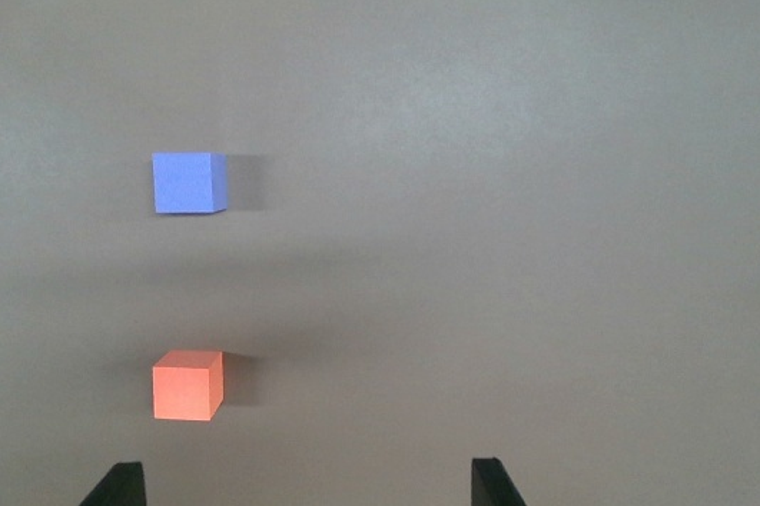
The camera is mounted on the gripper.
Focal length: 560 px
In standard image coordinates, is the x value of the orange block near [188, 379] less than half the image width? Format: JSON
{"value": "yes"}
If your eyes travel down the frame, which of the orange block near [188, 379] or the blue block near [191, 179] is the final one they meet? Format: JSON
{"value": "the orange block"}
